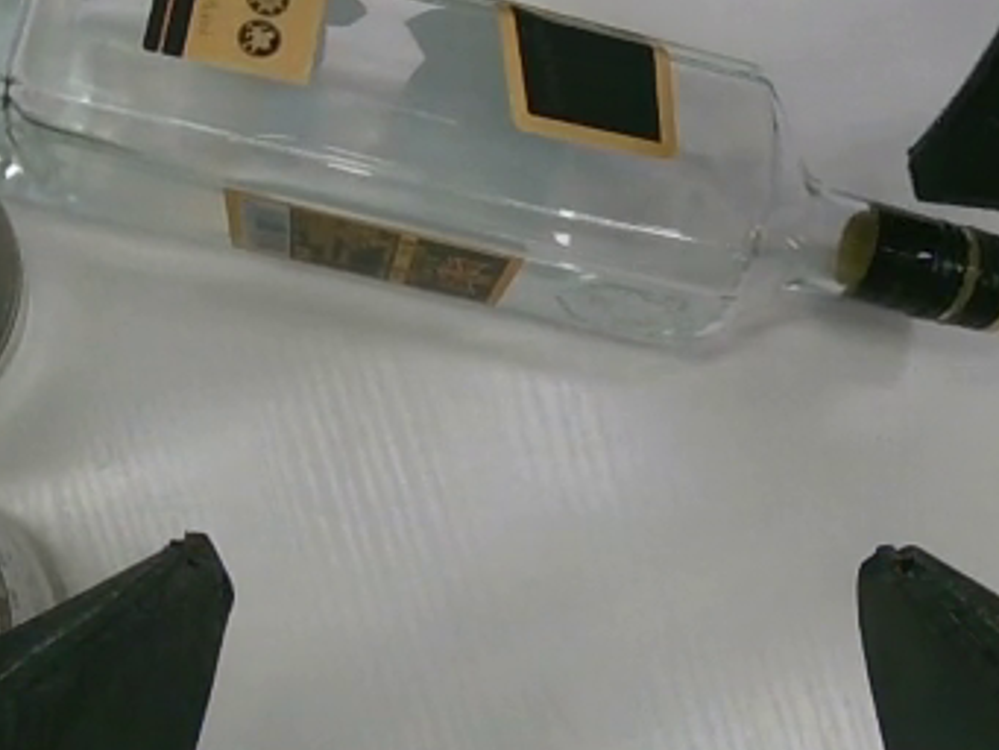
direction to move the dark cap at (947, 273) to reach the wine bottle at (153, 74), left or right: left
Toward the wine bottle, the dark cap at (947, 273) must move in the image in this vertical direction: up.
